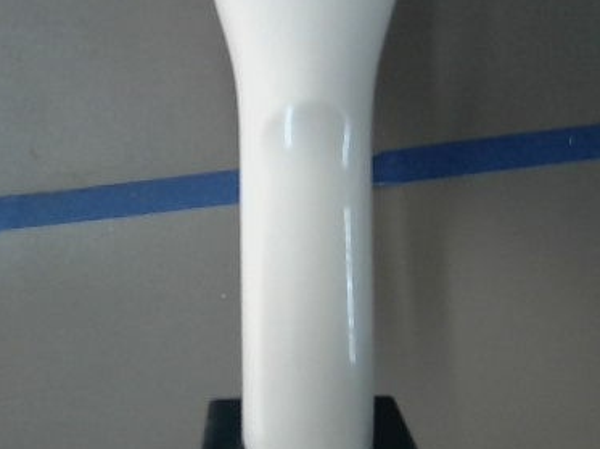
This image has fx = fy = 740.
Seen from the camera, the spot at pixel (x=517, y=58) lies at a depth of 19.1 cm.
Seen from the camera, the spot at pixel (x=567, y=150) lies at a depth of 20.3 cm.
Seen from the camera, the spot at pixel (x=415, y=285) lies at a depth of 21.6 cm.
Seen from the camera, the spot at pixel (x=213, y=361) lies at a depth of 22.1 cm.
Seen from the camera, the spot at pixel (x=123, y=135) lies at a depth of 19.0 cm.
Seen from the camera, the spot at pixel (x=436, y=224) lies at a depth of 20.8 cm.
